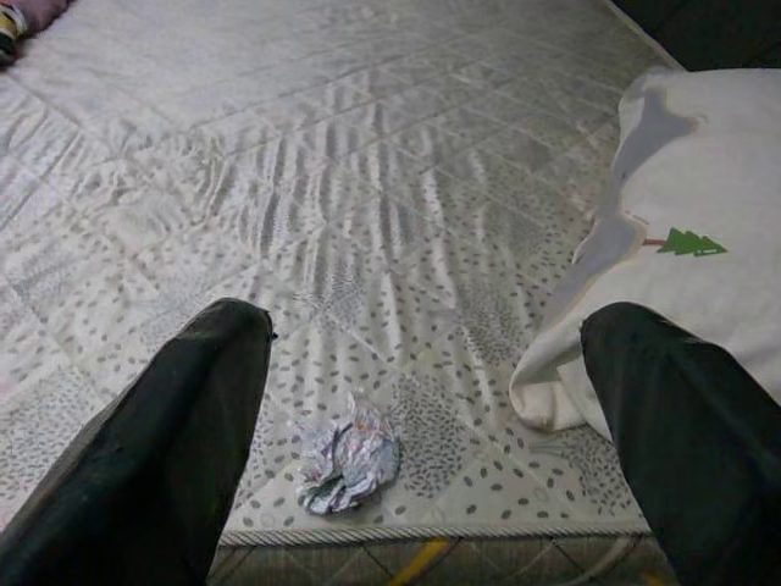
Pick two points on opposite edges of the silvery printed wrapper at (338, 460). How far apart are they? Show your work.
Physical size ≈ 8.3 cm
Edges: (298, 492), (387, 423)
Apparent size = √((387 - 298)² + (492 - 423)²) = 113 px
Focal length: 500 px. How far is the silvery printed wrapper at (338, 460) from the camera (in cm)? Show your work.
Depth = focal length · physical size / apparent size = 500 · 8.3 / 113 = 36.7 cm
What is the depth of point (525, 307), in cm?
52.4
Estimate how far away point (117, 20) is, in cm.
95.0
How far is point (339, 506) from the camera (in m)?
0.36
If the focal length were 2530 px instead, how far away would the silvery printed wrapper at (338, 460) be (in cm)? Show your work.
Depth = focal length · physical size / apparent size = 2530 · 8.3 / 113 = 185.8 cm
